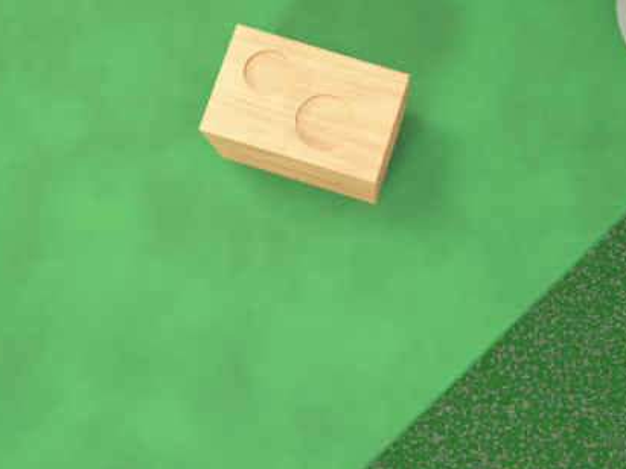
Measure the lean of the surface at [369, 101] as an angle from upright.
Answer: 90 degrees.
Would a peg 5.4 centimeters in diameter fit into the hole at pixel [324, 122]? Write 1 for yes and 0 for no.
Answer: 0
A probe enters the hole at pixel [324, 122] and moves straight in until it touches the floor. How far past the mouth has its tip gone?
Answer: 0.3 centimeters.
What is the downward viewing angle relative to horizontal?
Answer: 81 degrees.
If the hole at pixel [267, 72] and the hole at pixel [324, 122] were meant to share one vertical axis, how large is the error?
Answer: 4.2 centimeters.
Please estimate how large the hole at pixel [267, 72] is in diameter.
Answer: 2.6 centimeters.
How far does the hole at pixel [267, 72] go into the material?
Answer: 0.3 centimeters.
